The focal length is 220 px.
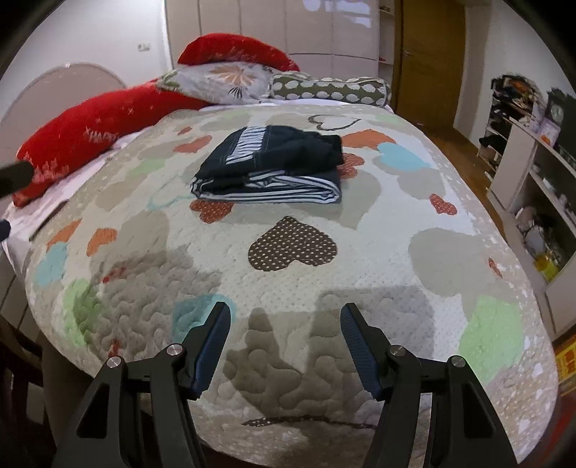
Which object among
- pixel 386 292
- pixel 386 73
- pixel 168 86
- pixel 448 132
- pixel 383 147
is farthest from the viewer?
pixel 448 132

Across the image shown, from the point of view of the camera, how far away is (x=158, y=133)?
51.2 centimetres

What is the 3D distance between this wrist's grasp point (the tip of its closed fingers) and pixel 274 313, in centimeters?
3.1

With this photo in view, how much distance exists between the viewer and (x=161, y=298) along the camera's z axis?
0.172 meters

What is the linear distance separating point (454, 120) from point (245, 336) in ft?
11.168

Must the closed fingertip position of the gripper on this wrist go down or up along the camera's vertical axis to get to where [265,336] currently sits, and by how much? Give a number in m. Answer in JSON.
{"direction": "down", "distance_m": 0.026}

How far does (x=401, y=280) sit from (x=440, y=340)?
63 mm

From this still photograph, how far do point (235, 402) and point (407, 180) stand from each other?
327 mm

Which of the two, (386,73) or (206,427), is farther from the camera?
(386,73)

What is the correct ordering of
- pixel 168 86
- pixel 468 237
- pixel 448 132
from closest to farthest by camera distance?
pixel 468 237 < pixel 168 86 < pixel 448 132

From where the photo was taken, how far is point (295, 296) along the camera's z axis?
165 mm

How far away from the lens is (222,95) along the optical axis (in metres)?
0.617

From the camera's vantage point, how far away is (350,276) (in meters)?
0.175

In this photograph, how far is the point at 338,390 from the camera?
0.402 ft

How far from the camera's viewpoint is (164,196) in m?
0.278

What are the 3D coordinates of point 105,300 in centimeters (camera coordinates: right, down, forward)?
(-18.7, 5.5, 16.9)

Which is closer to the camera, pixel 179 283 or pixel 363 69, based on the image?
pixel 179 283

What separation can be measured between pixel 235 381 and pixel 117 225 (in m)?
0.262

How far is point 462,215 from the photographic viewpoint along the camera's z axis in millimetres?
225

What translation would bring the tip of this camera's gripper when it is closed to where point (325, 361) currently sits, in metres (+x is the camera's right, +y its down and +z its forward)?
(0.026, 0.040, 0.004)

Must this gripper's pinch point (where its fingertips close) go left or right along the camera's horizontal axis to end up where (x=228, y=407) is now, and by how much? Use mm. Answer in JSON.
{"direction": "left", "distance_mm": 41}

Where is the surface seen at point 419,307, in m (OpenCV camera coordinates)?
(0.109, 0.049, 0.151)

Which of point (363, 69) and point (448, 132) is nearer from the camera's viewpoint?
point (363, 69)

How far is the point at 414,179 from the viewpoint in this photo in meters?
0.274

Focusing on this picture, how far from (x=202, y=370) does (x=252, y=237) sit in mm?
154

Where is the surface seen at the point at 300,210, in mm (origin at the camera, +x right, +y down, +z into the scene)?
(17, -41, 238)

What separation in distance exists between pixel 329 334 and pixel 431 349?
3.30 inches
